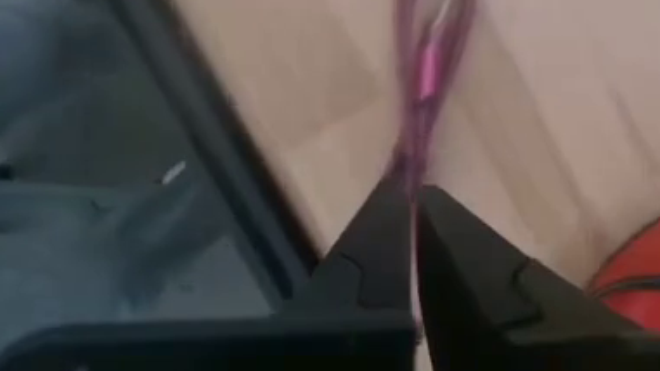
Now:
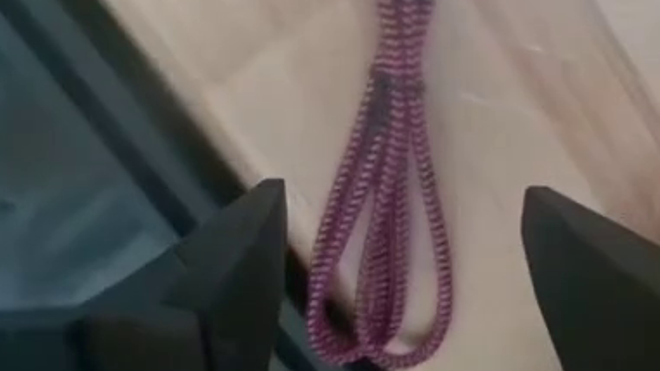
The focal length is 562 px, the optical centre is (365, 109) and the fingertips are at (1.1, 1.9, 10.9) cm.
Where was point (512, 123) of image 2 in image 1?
[484, 193]
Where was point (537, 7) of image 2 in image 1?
[508, 124]
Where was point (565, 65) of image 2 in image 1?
[523, 160]
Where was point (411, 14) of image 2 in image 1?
[423, 120]
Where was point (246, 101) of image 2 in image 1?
[308, 161]
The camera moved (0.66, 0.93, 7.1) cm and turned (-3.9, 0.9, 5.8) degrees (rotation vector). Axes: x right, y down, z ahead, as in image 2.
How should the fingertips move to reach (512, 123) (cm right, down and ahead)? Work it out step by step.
Same point in image 1: (484, 193)
Lens distortion: small
With the camera's turn undone = (484, 193) rotated by (3.9, -0.9, -5.8) degrees = (480, 142)
Disparity in x = 480 − 512 = -32 px
Pixels from centre = 480 − 365 = 115 px
Depth = (focal length × move right − pixels from centre × move ahead) ÷ disparity = (562 × 0.66 − 115 × 7.1) ÷ (-32) = (370.92 − 816.5) ÷ (-32) = -445.58 ÷ (-32) = 13.9 cm
Right of the camera = (x − centre x) × depth ÷ focal length = (512 − 365) × 13.9 ÷ 562 = 3.6 cm
Down from the camera = (y − centre y) × depth ÷ focal length = (123 − 109) × 13.9 ÷ 562 = 0.3 cm
From the fingertips = (right, down, depth) − fingertips = (3.6, 0.3, 13.9) − (1.1, 1.9, 10.9) = (2.5, -1.6, 3.0) cm
Would closing now pinch that exact spot? no
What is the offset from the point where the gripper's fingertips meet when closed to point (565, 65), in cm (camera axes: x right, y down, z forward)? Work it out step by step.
Same point in image 1: (523, 160)
Lens distortion: small
With the camera's turn undone = (523, 160) rotated by (3.9, -0.9, -5.8) degrees = (515, 106)
Disparity in x = 515 − 565 = -50 px
Pixels from centre = 515 − 365 = 150 px
Depth = (focal length × move right − pixels from centre × move ahead) ÷ disparity = (562 × 0.66 − 150 × 7.1) ÷ (-50) = (370.92 − 1065) ÷ (-50) = -694.08 ÷ (-50) = 13.9 cm
Right of the camera = (x − centre x) × depth ÷ focal length = (565 − 365) × 13.9 ÷ 562 = 4.9 cm
Down from the camera = (y − centre y) × depth ÷ focal length = (65 − 109) × 13.9 ÷ 562 = -1.1 cm
From the fingertips = (right, down, depth) − fingertips = (4.9, -1.1, 13.9) − (1.1, 1.9, 10.9) = (3.8, -3.0, 3.0) cm
Would closing now pinch that exact spot? no
